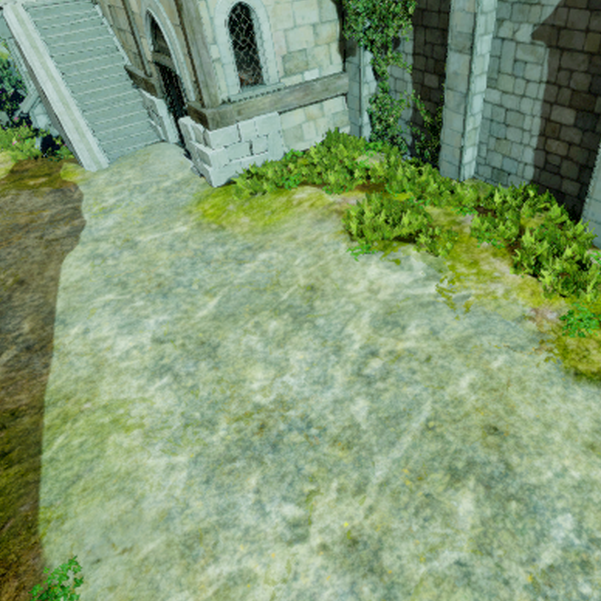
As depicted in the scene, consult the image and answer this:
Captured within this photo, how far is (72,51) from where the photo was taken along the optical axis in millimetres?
15860

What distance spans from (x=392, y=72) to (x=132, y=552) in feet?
37.1

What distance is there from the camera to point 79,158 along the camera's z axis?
1500 centimetres

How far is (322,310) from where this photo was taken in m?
8.46

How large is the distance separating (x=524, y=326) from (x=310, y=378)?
3245 mm

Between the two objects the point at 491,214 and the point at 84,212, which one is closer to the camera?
the point at 491,214

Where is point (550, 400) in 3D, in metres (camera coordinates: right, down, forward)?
(3.16, 1.25, 5.95)

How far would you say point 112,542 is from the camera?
6.01m

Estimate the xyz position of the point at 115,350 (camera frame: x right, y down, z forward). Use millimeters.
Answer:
(-2949, 797, 8596)

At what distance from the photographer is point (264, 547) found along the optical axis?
5530 mm

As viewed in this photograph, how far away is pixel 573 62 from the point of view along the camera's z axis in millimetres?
7986

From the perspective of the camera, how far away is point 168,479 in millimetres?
6514

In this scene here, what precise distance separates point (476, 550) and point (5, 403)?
6.95 metres

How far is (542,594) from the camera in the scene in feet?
14.5

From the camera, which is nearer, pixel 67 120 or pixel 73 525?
pixel 73 525

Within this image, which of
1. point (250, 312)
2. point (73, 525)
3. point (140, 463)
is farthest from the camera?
point (250, 312)

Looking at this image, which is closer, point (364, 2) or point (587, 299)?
point (587, 299)

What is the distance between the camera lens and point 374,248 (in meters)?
9.28

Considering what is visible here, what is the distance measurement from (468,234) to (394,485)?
17.1ft

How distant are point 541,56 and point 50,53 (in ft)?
46.9

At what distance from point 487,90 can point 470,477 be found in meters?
7.98

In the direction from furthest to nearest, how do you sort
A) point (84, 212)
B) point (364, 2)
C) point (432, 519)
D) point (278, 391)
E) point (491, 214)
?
point (84, 212)
point (364, 2)
point (491, 214)
point (278, 391)
point (432, 519)

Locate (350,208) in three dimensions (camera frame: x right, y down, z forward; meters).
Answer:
(1.12, -1.99, 10.50)
